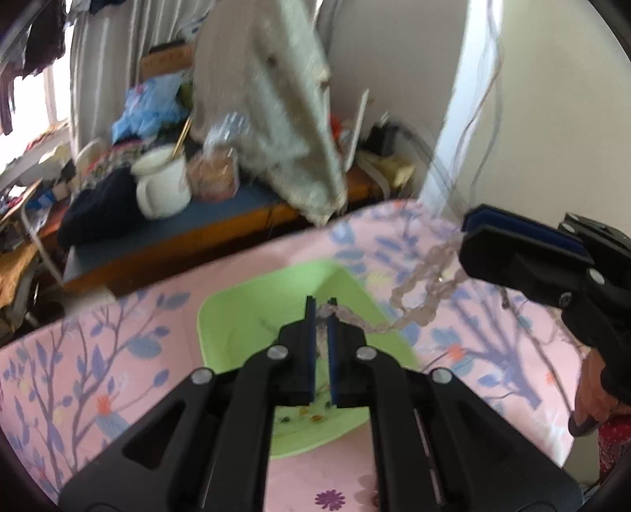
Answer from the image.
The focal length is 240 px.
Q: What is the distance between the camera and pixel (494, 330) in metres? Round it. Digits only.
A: 0.27
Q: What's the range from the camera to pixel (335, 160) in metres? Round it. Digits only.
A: 0.32
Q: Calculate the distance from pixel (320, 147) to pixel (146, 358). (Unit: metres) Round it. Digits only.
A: 0.35
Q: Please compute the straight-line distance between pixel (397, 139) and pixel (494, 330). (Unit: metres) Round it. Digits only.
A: 0.40
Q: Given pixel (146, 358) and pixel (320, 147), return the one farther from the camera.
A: pixel (320, 147)
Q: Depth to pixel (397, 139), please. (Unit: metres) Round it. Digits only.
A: 0.45
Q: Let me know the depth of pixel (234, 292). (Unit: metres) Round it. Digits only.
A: 0.24
